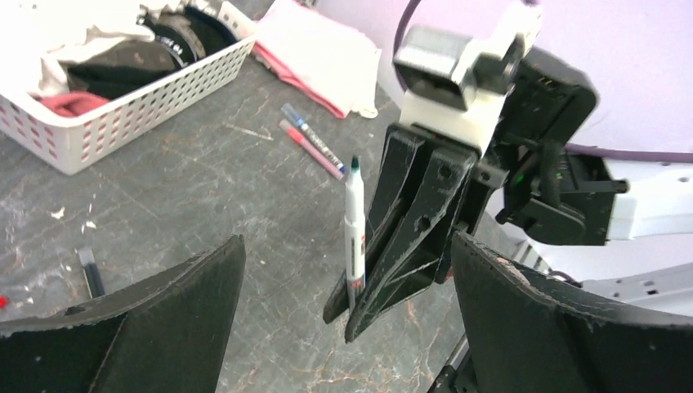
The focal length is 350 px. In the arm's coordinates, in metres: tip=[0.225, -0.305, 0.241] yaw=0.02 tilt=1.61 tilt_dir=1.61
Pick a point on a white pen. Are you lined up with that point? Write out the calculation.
White pen: pixel (355, 216)
Spot straight below the gripper: (211, 377)
Offset right in the image ≈ 0.005 m
Offset up in the image ≈ 0.017 m
Image right, in the arm's axes = (cos(yaw), sin(yaw)) = (cos(0.02), sin(0.02)) = (1.000, 0.020)
Image up, in the arm's axes = (-sin(yaw), cos(yaw)) = (-0.020, 1.000)
Move = offset right × image right + offset up × image up = 0.005 × (1.000, 0.020) + 0.017 × (-0.020, 1.000) = (0.005, 0.017) m
New position = tip + move = (0.225, -0.305) + (0.005, 0.017) = (0.230, -0.288) m
Distance to move = √(0.005² + 0.017²) = 0.018 m
Lined up (within 0.02 m)? 0.018 < 0.02, so yes
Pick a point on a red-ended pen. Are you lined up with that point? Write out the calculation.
Red-ended pen: pixel (284, 124)
Spot straight below the gripper: (211, 377)
Offset right in the image ≈ 0.015 m
Offset up in the image ≈ 0.331 m
Image right, in the arm's axes = (cos(yaw), sin(yaw)) = (cos(0.02), sin(0.02)) = (1.000, 0.020)
Image up, in the arm's axes = (-sin(yaw), cos(yaw)) = (-0.020, 1.000)
Move = offset right × image right + offset up × image up = 0.015 × (1.000, 0.020) + 0.331 × (-0.020, 1.000) = (0.008, 0.331) m
New position = tip + move = (0.225, -0.305) + (0.008, 0.331) = (0.233, 0.026) m
Distance to move = √(0.008² + 0.331²) = 0.331 m
Lined up (within 0.02 m)? 0.331 ≥ 0.02, so no
